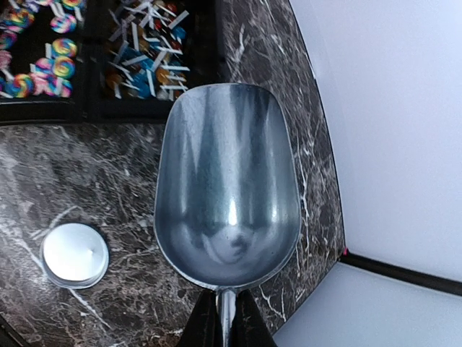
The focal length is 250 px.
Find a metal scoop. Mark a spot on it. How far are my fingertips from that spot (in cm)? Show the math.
Where the fingertips would meet: at (225, 299), depth ≈ 9.4 cm
Metal scoop: at (227, 223), depth ≈ 10.5 cm
Ahead = object depth − fingertip depth = 10.5 − 9.4 = 1.1 cm
Right of the fingertips ≈ 0.1 cm
Down from the fingertips ≈ -3.0 cm
Straight-line distance = √(ahead² + right² + down²) = √(1.1² + 0.1² + (-3.0)²) = 3.2 cm
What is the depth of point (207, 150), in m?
0.115
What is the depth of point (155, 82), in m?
0.245
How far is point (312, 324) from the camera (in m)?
0.561
